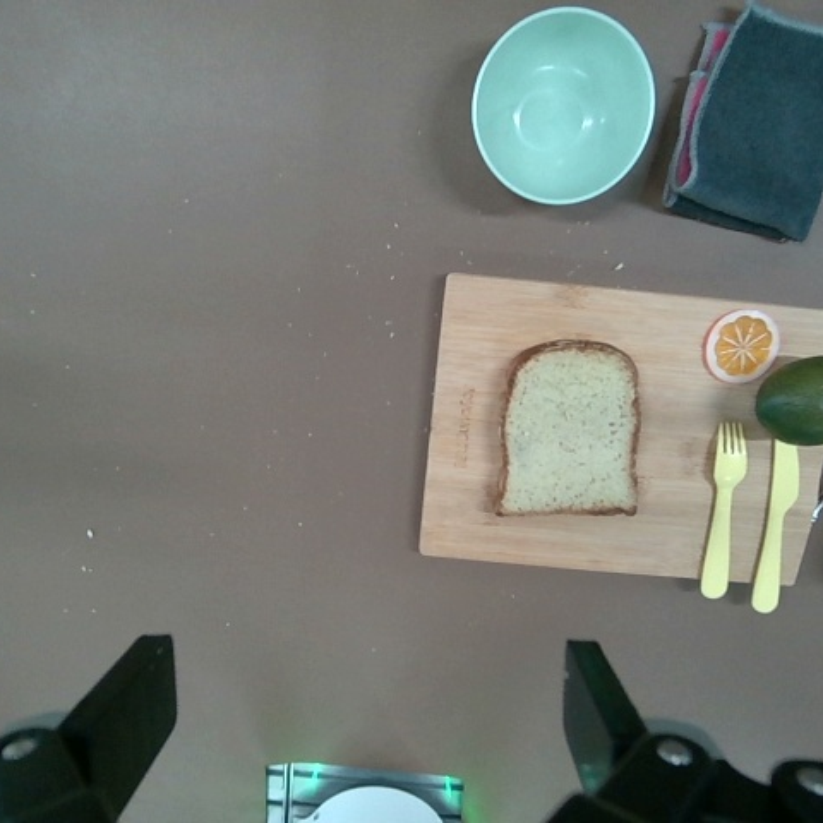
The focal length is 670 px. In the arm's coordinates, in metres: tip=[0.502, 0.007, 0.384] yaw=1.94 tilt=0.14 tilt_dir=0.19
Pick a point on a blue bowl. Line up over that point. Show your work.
Blue bowl: pixel (564, 84)
Spot straight below the gripper: (412, 366)
Gap right in the picture ≈ 0.111 m
Gap up in the picture ≈ 0.205 m
Picture right, in the arm's axes = (cos(yaw), sin(yaw)) = (cos(1.94), sin(1.94)) = (-0.361, 0.933)
Picture up, in the arm's axes = (-sin(yaw), cos(yaw)) = (-0.933, -0.361)
Move = gap right × picture right + gap up × picture up = 0.111 × (-0.361, 0.933) + 0.205 × (-0.933, -0.361) = (-0.231, 0.030) m
Target = tip + move = (0.502, 0.007) + (-0.231, 0.030) = (0.271, 0.037) m
Length of the move = √((-0.231)² + 0.030²) = 0.233 m
Lined up before the move (within 0.02 m)? 0.233 ≥ 0.02, so no
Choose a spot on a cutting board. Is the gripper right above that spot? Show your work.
Cutting board: pixel (492, 316)
Spot straight below the gripper: (412, 366)
Gap right in the picture ≈ 0.063 m
Gap up in the picture ≈ 0.041 m
Picture right, in the arm's axes = (cos(yaw), sin(yaw)) = (cos(1.94), sin(1.94)) = (-0.361, 0.933)
Picture up, in the arm's axes = (-sin(yaw), cos(yaw)) = (-0.933, -0.361)
Move = gap right × picture right + gap up × picture up = 0.063 × (-0.361, 0.933) + 0.041 × (-0.933, -0.361) = (-0.061, 0.044) m
Target = tip + move = (0.502, 0.007) + (-0.061, 0.044) = (0.441, 0.051) m
Length of the move = √((-0.061)² + 0.044²) = 0.075 m
Lined up (within 0.02 m)? 0.075 ≥ 0.02, so no
